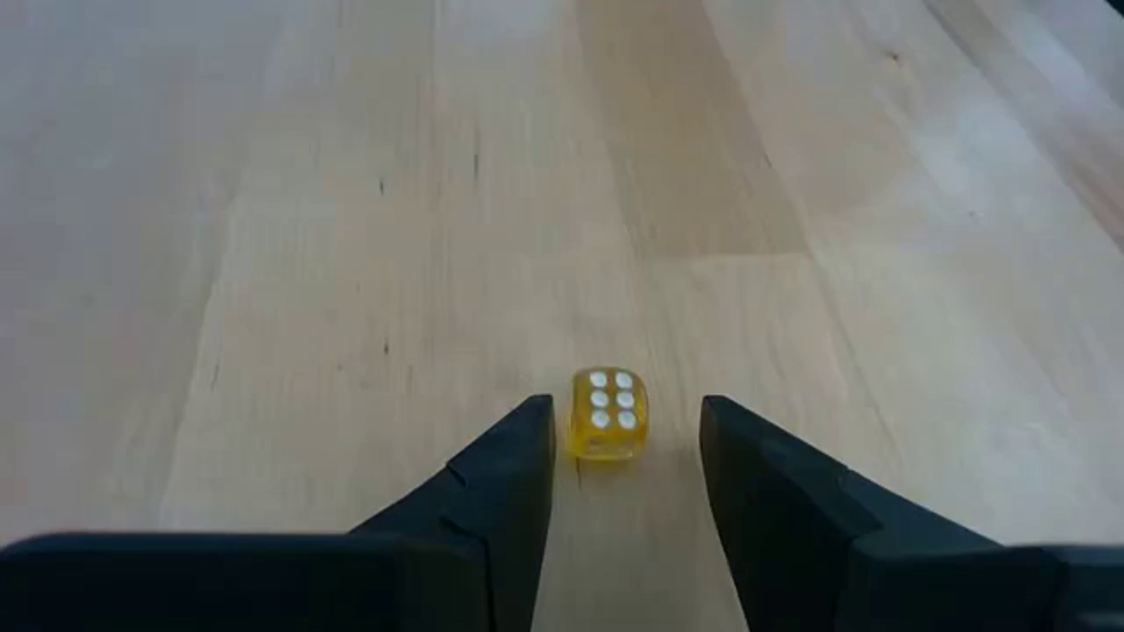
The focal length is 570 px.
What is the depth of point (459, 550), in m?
0.052
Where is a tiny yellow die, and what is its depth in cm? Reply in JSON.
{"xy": [610, 394], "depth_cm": 11.3}
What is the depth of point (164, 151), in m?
0.158
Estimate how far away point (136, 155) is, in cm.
15.5
